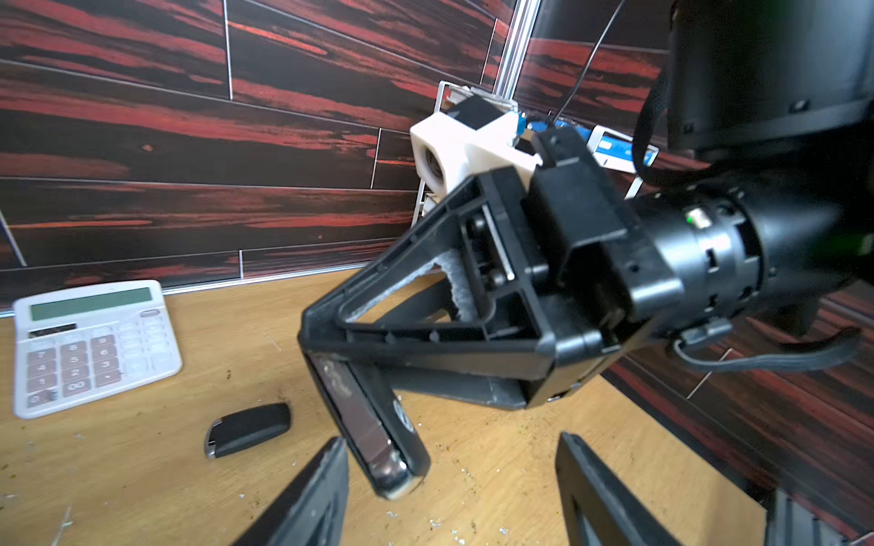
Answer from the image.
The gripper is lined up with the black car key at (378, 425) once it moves 2 centimeters to the left and 1 centimeter up.
